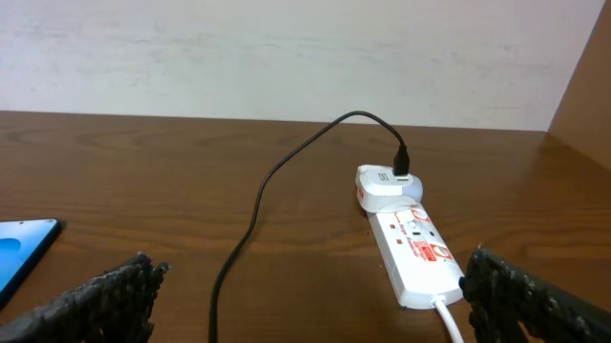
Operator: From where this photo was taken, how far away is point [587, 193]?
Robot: approx. 450 mm
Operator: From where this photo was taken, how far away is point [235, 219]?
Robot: approx. 360 mm
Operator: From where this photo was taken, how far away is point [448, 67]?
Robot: approx. 578 mm
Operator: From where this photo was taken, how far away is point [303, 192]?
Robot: approx. 410 mm
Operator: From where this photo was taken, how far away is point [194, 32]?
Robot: approx. 529 mm
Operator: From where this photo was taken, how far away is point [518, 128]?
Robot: approx. 650 mm
